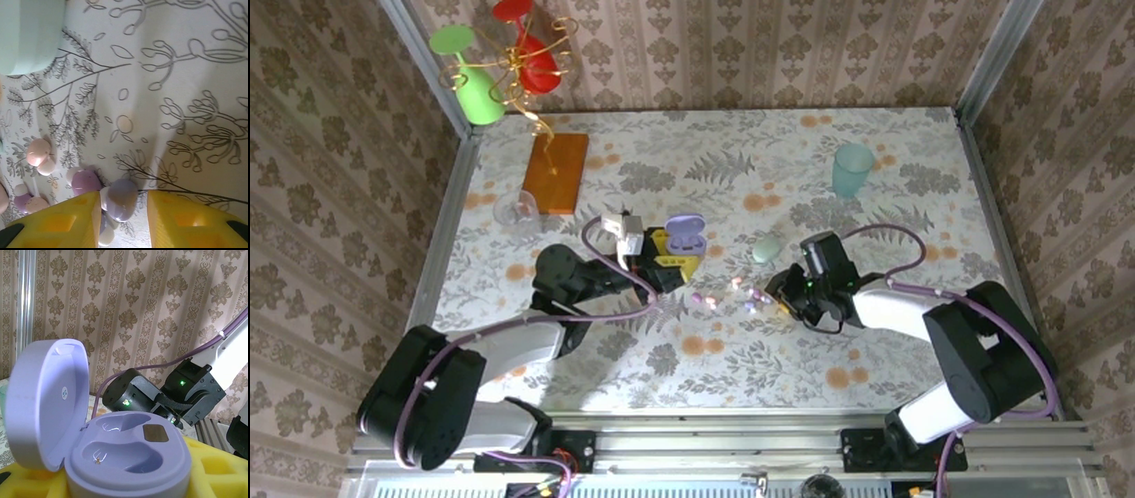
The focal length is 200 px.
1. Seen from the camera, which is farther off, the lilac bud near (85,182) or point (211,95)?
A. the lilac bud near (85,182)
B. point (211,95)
A. the lilac bud near (85,182)
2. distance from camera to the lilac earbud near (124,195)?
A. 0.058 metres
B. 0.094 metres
B. 0.094 metres
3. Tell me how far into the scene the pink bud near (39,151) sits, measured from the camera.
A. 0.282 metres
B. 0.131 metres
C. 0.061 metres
B. 0.131 metres
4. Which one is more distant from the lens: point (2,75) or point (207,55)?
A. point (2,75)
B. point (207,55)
A. point (2,75)
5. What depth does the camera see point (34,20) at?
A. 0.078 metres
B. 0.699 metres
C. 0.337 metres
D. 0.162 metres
A. 0.078 metres
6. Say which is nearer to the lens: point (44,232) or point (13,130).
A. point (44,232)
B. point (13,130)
A. point (44,232)
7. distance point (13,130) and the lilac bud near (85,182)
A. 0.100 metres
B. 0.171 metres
A. 0.100 metres
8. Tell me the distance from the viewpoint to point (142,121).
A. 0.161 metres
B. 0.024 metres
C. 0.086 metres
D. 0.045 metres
C. 0.086 metres
